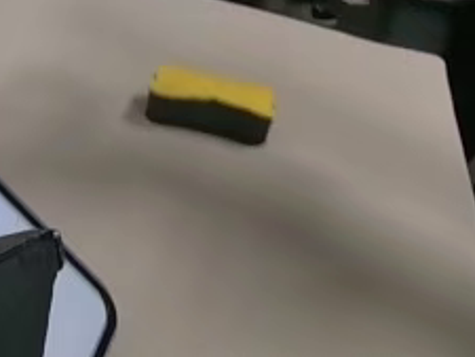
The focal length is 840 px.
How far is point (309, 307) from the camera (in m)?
0.342
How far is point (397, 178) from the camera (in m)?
0.461
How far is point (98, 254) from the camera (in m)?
0.337
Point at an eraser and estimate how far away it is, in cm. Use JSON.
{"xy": [210, 100], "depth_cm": 44.9}
